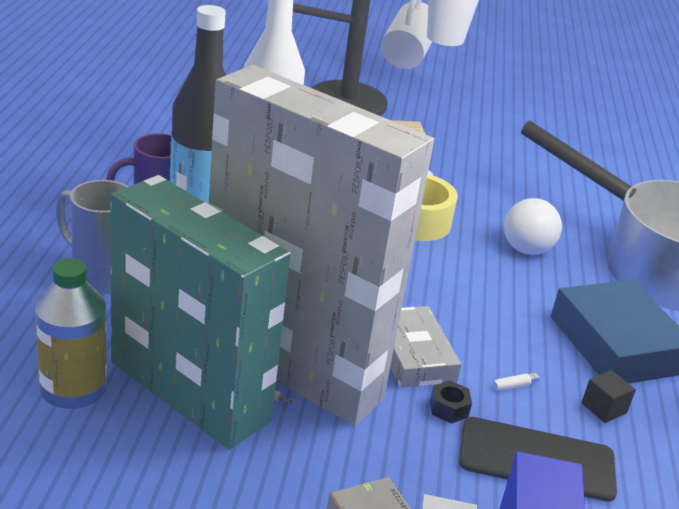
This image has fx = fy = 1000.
The spot at [615, 491] — depth? Answer in centimetres.
96.0 cm

depth of the phone at [502, 443]
Answer in centimetres.
99.7 cm

Does the bottle at [71, 338] sit beyond the 200 cm mark from the camera?
No

Distance of the nut at [456, 405] from the lens? Answer in centimetres.
101.8 cm

Is the box at [196, 308] out past 200 cm from the camera?
No

